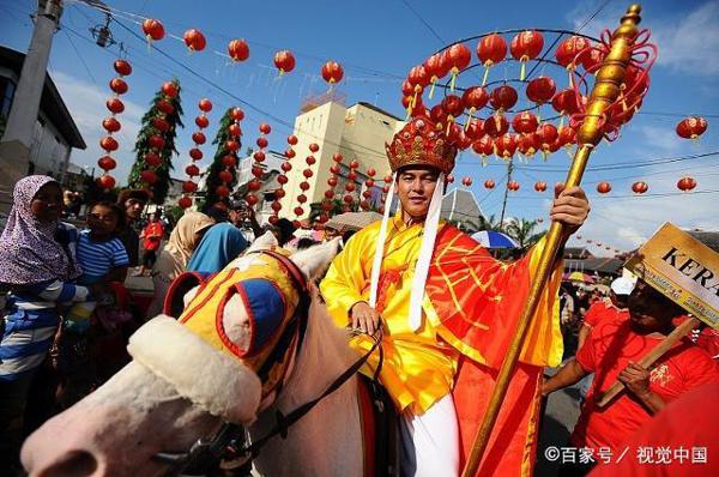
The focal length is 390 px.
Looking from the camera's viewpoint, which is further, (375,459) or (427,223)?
(427,223)

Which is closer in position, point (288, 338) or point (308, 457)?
point (288, 338)

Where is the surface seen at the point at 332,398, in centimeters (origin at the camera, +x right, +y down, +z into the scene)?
(-10, 62, 151)

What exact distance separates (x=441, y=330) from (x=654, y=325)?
1.59m

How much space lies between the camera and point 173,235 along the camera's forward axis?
13.7ft

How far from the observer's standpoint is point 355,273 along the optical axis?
2436mm

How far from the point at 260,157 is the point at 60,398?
13.6 meters

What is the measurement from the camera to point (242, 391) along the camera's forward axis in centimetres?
94

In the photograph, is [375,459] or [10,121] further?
[10,121]

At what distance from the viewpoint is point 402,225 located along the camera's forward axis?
8.41 ft

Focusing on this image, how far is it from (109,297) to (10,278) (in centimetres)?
69

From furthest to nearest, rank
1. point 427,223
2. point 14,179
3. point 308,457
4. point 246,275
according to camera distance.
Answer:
point 14,179
point 427,223
point 308,457
point 246,275

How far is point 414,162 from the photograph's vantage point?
2.40 meters

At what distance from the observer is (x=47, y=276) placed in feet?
9.38

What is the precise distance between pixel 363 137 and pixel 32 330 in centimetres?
3500

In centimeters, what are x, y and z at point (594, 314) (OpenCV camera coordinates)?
(273, 88, 448)

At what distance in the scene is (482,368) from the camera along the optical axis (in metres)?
1.92

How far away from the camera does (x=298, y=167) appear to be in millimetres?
36875

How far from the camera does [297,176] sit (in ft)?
119

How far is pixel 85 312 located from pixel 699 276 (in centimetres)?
410

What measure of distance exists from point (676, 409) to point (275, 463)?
1.20m

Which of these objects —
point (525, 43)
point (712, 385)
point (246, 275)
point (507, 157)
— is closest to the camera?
point (712, 385)

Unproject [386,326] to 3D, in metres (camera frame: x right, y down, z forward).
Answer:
(0.15, 0.48, 2.12)
